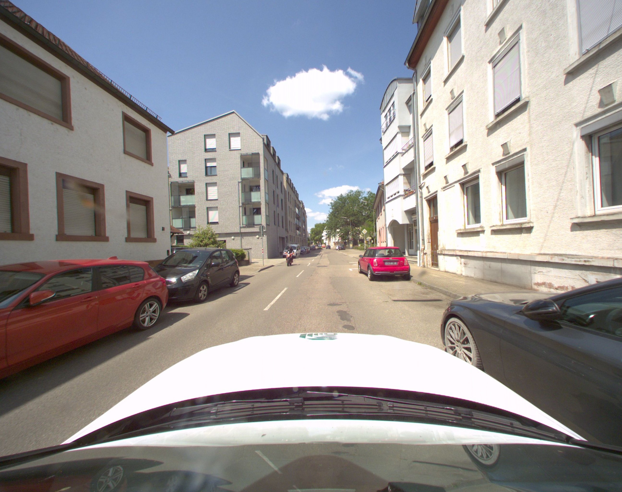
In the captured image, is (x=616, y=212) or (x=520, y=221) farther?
(x=520, y=221)

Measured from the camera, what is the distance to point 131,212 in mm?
8964

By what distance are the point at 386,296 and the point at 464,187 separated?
581 centimetres

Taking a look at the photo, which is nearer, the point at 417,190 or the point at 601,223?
the point at 601,223

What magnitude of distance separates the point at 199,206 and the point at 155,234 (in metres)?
19.9

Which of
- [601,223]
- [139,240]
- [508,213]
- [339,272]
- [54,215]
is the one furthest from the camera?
[339,272]

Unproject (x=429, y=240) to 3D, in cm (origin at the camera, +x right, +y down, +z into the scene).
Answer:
(603, -22, 1231)

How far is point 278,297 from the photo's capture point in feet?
23.6

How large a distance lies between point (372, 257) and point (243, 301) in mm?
5420

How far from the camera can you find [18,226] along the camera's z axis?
557 cm

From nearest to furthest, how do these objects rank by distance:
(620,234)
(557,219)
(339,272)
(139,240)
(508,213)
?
(620,234) < (557,219) < (508,213) < (139,240) < (339,272)

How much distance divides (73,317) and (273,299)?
4144 millimetres

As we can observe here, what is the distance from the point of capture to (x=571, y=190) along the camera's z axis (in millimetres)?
5065

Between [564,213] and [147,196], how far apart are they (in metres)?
13.2

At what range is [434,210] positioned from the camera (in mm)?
11947

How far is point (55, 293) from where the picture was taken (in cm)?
321

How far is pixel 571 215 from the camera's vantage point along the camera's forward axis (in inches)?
201

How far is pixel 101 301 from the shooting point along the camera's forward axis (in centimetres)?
383

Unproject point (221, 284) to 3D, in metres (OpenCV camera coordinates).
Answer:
(-3.33, 1.38, 8.26)

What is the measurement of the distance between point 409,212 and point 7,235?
16.7 m

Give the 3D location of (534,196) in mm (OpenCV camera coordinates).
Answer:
(5629, -1213, 5977)

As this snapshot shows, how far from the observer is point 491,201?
7.45 meters
